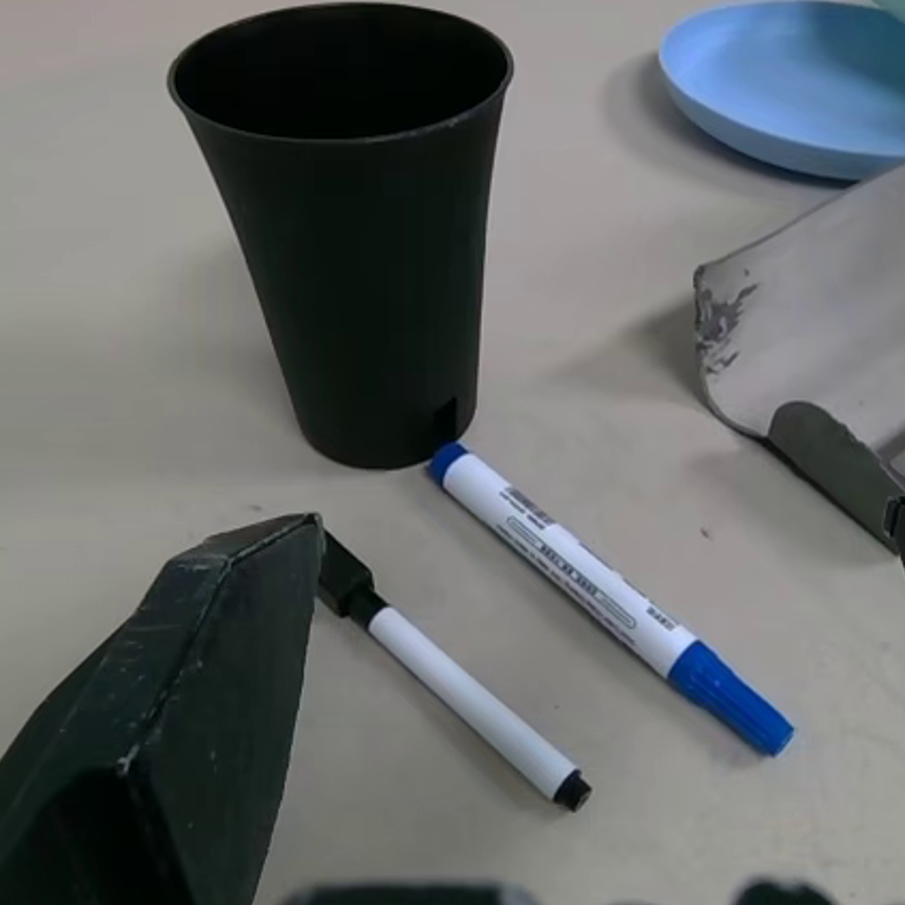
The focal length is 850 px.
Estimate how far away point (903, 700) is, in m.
0.211
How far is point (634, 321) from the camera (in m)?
0.306
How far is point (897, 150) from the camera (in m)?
0.398
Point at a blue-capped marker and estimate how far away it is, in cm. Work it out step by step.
Pixel: (495, 501)
Opposite edges: (437, 455), (786, 746)
Apparent size = sqrt((786 - 437)^2 + (746 - 455)^2) = 454 px
Real size: about 12.0 cm
Depth = focal length * real size / apparent size = 850 * 12.0 / 454 = 22.5 cm
